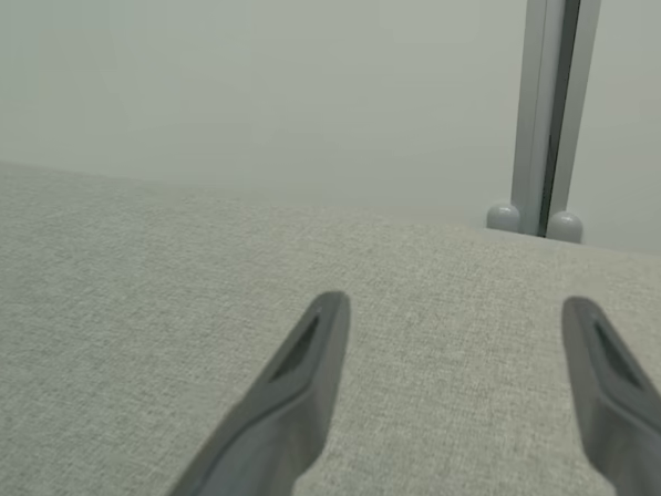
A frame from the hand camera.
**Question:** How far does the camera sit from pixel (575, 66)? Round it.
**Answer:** It's about 49 centimeters away.

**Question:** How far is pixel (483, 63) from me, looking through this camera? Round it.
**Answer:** 54 centimeters.

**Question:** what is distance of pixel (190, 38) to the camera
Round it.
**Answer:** Maybe 69 centimeters.

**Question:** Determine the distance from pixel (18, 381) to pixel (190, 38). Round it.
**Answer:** I'd say 54 centimeters.

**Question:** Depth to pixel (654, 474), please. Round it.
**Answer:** Roughly 6 centimeters from the viewpoint.

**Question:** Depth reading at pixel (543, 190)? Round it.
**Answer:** About 58 centimeters from the camera.

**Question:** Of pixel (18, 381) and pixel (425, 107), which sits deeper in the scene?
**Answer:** Pixel (425, 107) is further.

